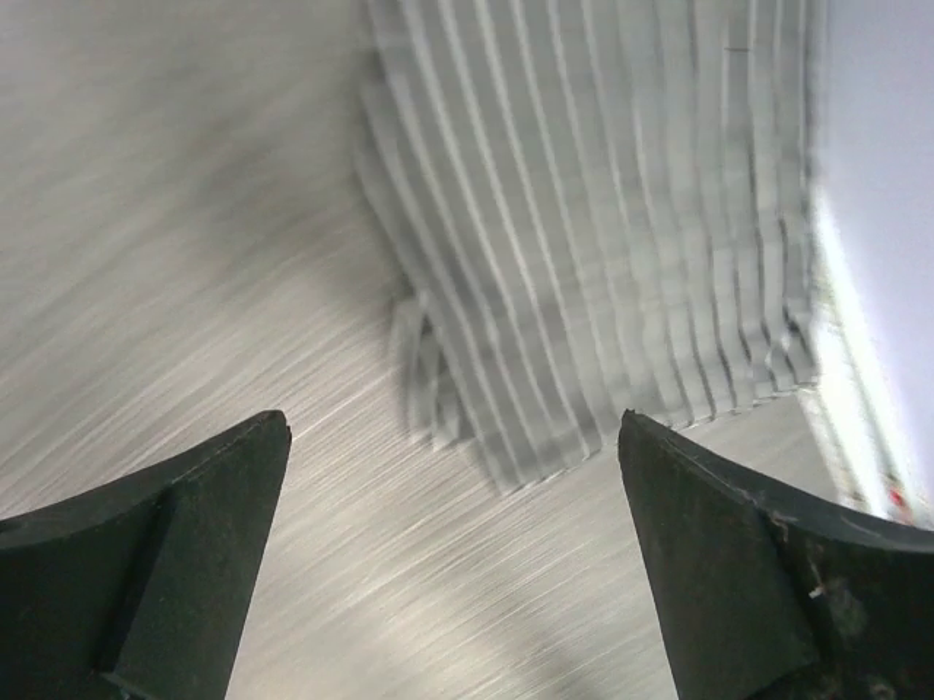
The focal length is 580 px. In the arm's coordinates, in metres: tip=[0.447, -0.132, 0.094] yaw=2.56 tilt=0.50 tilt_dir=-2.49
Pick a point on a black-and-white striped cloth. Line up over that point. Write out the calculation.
Black-and-white striped cloth: pixel (585, 166)
Spot straight below the gripper: (424, 343)
Offset right in the picture ≈ 0.051 m
Offset up in the picture ≈ 0.059 m
Picture right, in the arm's axes = (cos(yaw), sin(yaw)) = (cos(2.56), sin(2.56)) = (-0.836, 0.549)
Picture up, in the arm's axes = (-sin(yaw), cos(yaw)) = (-0.549, -0.836)
Move = offset right × picture right + offset up × picture up = 0.051 × (-0.836, 0.549) + 0.059 × (-0.549, -0.836) = (-0.075, -0.021) m
New position = tip + move = (0.447, -0.132) + (-0.075, -0.021) = (0.372, -0.153) m
Distance to move = √((-0.075)² + (-0.021)²) = 0.078 m
Lined up before the move (within 0.02 m)? 0.078 ≥ 0.02, so no
